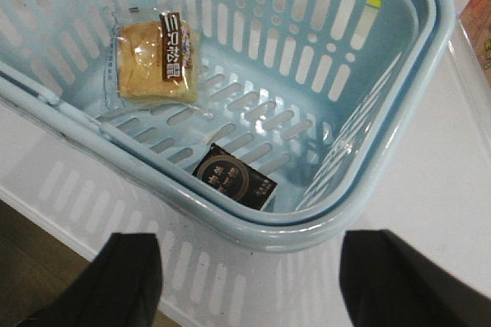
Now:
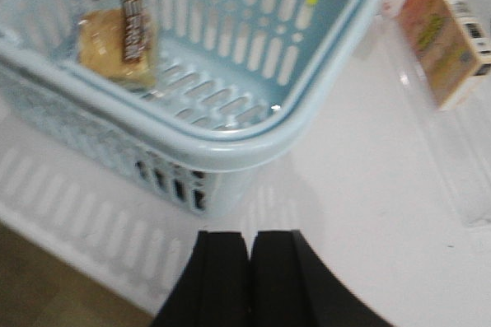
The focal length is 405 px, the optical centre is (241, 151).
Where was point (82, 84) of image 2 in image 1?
[125, 156]
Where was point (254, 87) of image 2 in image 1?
[301, 100]
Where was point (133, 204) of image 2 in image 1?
[174, 227]
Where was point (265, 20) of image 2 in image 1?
[314, 36]
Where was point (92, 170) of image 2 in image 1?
[134, 191]
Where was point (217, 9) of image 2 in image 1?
[262, 21]
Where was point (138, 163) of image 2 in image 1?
hidden
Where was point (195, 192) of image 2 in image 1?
hidden
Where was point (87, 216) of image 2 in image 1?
hidden
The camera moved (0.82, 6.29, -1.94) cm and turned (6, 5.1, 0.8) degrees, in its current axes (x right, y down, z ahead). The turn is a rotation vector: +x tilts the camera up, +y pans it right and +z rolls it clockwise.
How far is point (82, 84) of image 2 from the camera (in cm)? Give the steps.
Match in image 1: (125, 156)
Lens distortion: small
With the camera's turn undone = (125, 156) rotated by (-6, -5.1, -0.8) degrees = (84, 201)
Parallax in y = 201 - 84 = 117 px
Pixels from centre = 201 - 151 = 50 px
Depth = (focal length * move down - pixels from centre * move ahead) / parallax = (405 * 6.29 - 50 * (-1.94)) / 117 = (2547.45 - (-97)) / 117 = 2644.45 / 117 = 22.6 cm
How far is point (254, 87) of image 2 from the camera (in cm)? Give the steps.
Match in image 1: (301, 100)
Lens distortion: small
With the camera's turn undone = (301, 100) rotated by (-6, -5.1, -0.8) degrees = (264, 142)
Parallax in y = 142 - 87 = 55 px
Pixels from centre = 142 - 151 = -9 px
Depth = (focal length * move down - pixels from centre * move ahead) / parallax = (405 * 6.29 - (-9) * (-1.94)) / 55 = (2547.45 - 17.46) / 55 = 2529.99 / 55 = 46.0 cm
